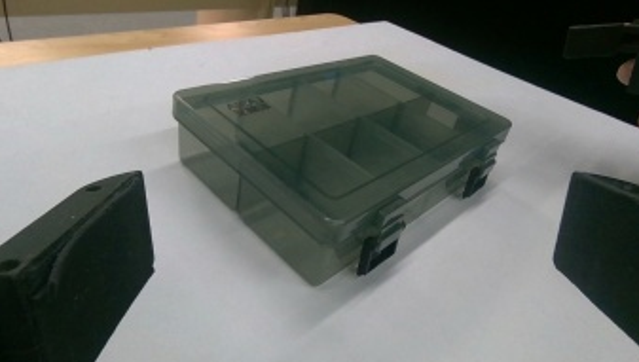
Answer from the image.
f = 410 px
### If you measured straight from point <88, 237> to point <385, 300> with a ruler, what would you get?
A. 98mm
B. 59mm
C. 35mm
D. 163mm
D. 163mm

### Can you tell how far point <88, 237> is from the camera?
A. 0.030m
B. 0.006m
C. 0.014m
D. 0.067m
D. 0.067m

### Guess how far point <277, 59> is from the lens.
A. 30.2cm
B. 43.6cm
B. 43.6cm

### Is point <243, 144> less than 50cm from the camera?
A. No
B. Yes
B. Yes

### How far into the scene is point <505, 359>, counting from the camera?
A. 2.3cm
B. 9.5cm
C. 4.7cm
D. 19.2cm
D. 19.2cm

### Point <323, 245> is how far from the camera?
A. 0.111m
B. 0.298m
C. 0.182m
C. 0.182m

